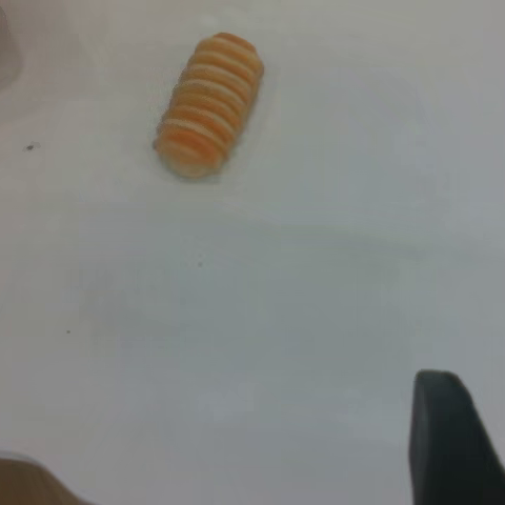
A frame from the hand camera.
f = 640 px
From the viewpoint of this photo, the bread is 51 centimetres away.
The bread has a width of 6 centimetres.
